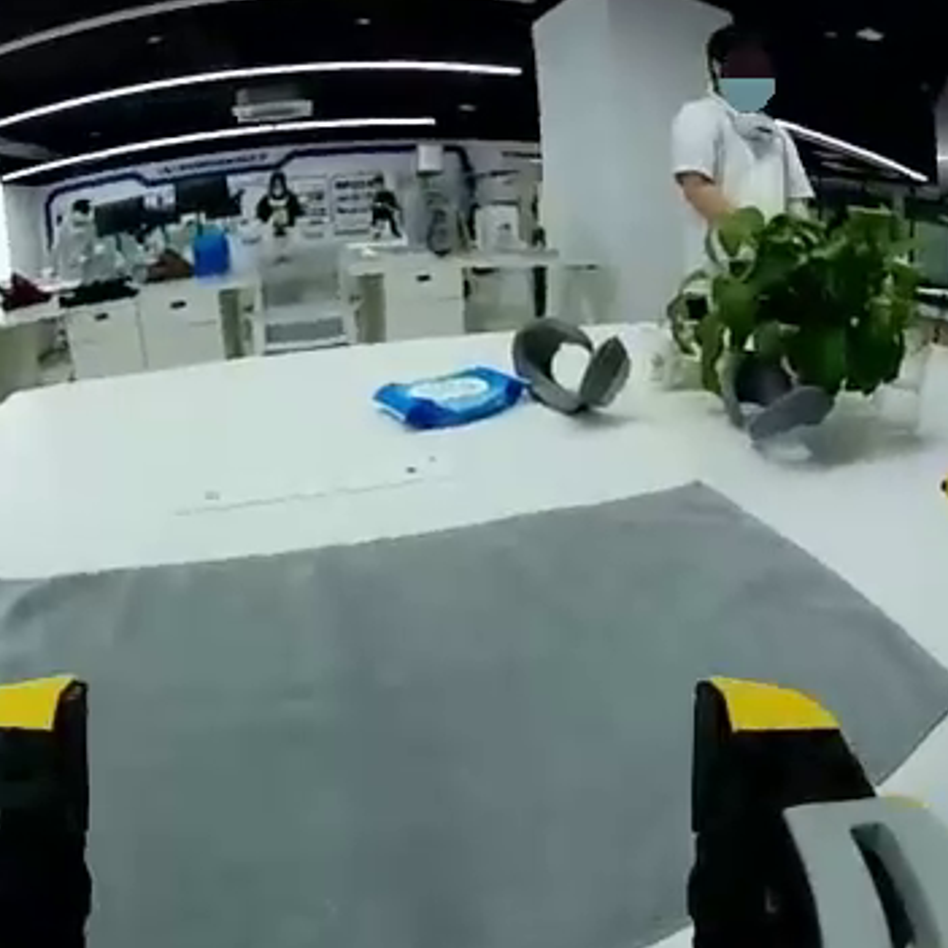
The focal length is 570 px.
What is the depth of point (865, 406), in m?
0.679
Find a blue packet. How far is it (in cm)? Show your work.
Location: (476, 392)
Endpoints: (387, 412), (522, 385)
Size in pixels = √((522 - 387)² + (412 - 385)²) = 138 px
Physical size ≈ 18.3 cm
Depth = focal length × physical size / size in pixels = 570 × 18.3 / 138 = 75.6 cm
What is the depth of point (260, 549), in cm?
44.6
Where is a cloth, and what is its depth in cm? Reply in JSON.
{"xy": [392, 762], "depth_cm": 24.8}
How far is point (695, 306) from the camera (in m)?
0.724
